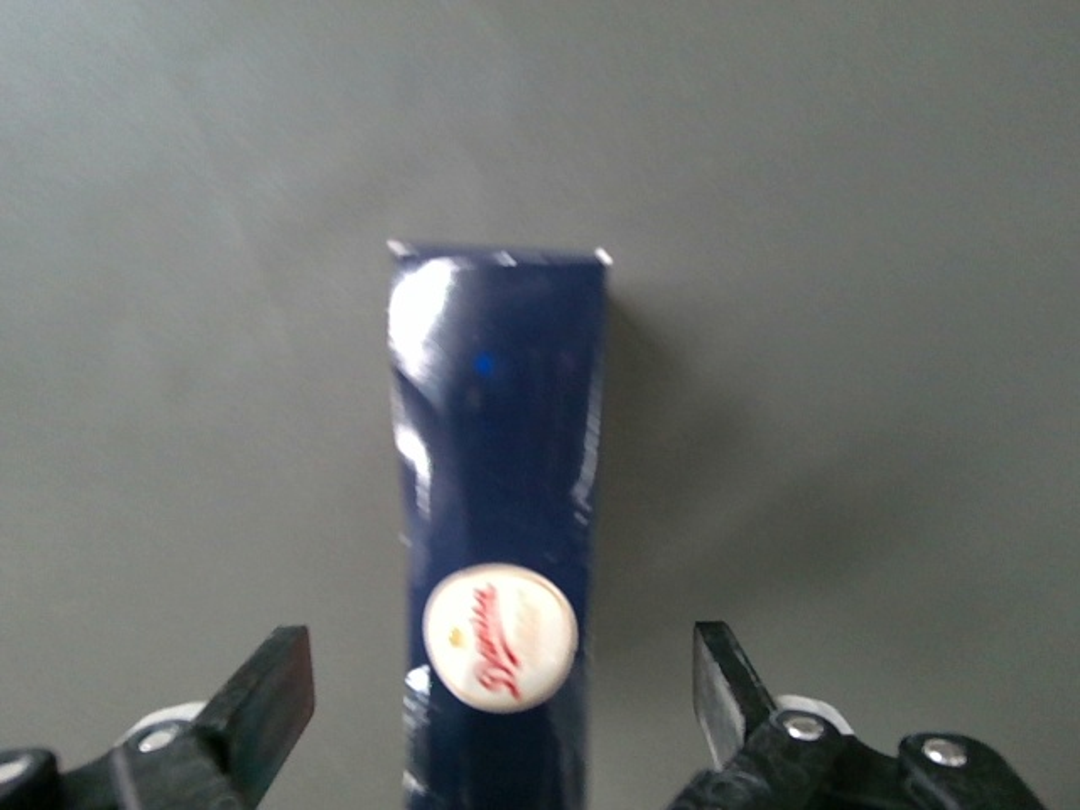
Wider than 7 cm? I mean the round white sticker. (yes/no) Answer: No.
Estimate the distance that separates the box near (498, 505) and the round white sticker near (498, 635). Use centimeters. Answer: It comes to 2.9 cm.
What's the camera's distance to the box? Use centimeters. Answer: Looks like 14.6 cm.
